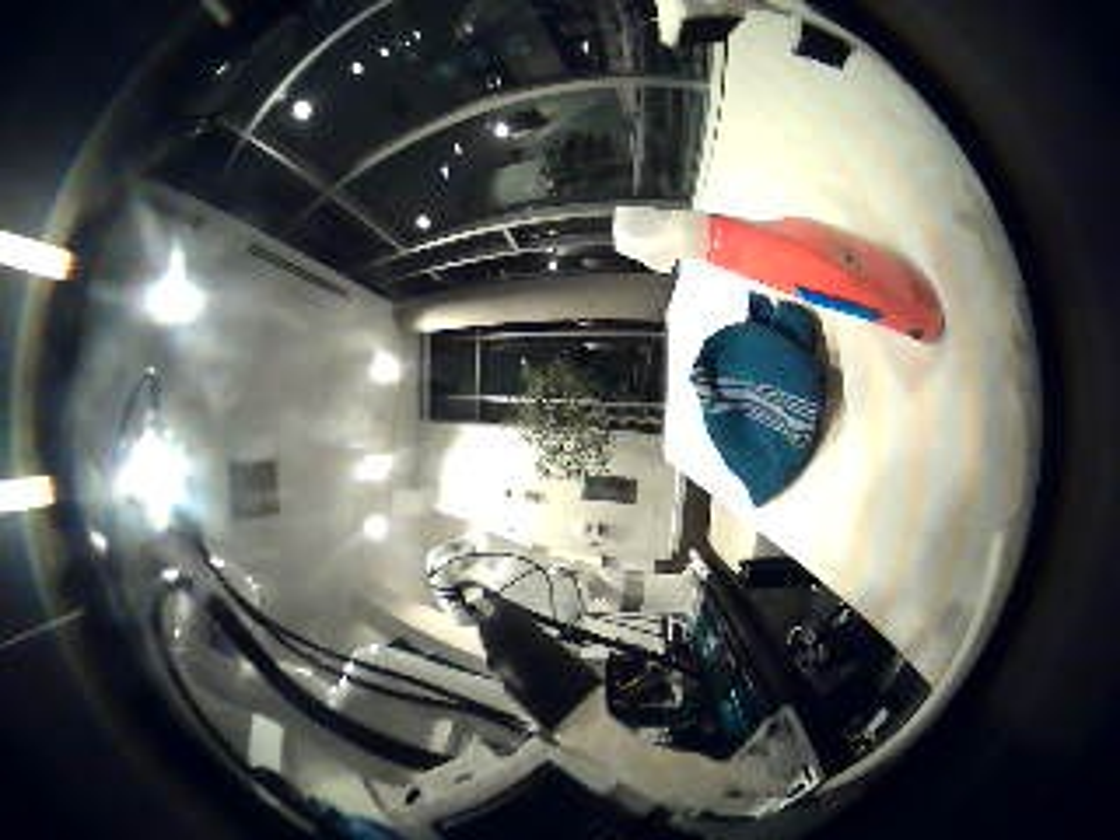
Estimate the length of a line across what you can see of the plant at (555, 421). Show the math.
Actual size ≈ 90.0 cm
Endpoints: (520, 427), (607, 413)
Size in pixels = √((607 − 520)² + (427 − 413)²) = 88 px
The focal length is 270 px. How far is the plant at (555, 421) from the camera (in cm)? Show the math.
Distance = focal length × actual size / size in pixels = 270 × 90.0 / 88 = 276.1 cm
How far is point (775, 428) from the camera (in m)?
0.288
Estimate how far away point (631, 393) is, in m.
3.455
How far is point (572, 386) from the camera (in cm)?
261.5
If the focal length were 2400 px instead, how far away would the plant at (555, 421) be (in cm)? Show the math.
Distance = focal length × actual size / size in pixels = 2400 × 90.0 / 88 = 2454.5 cm
